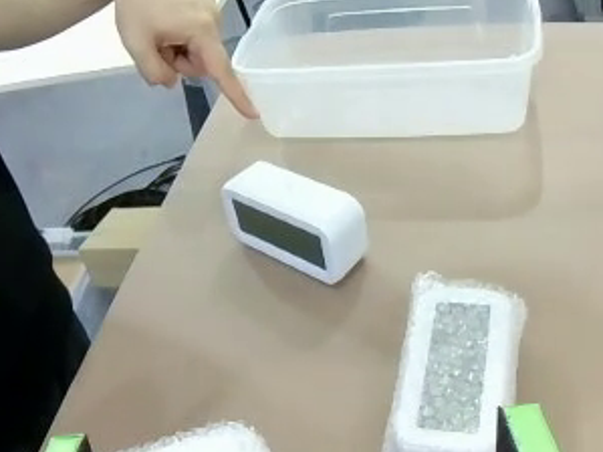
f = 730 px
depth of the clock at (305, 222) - 60.8 cm
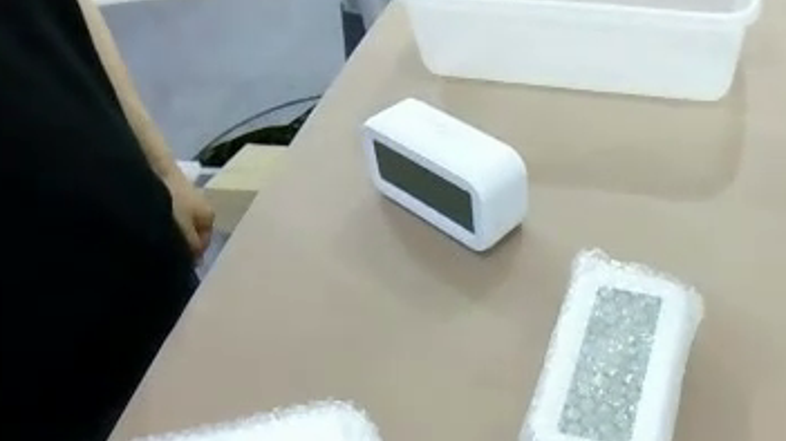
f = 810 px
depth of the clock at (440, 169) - 57.2 cm
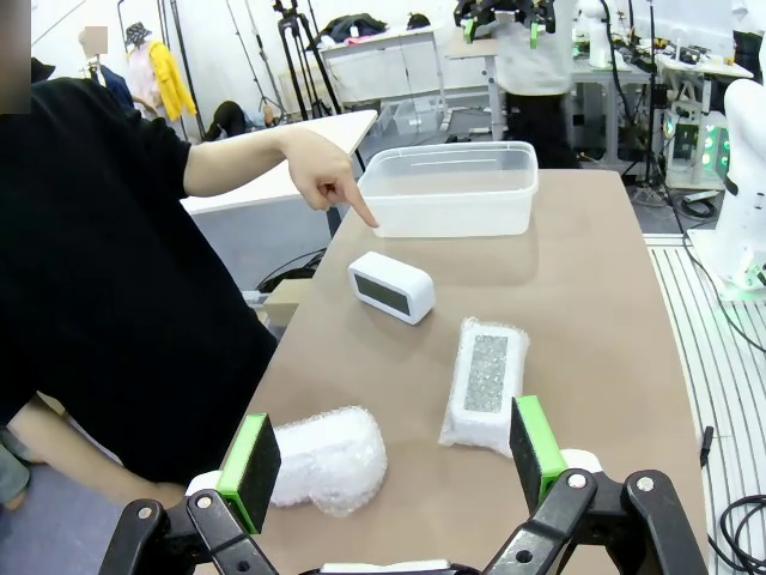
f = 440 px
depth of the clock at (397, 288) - 60.8 cm
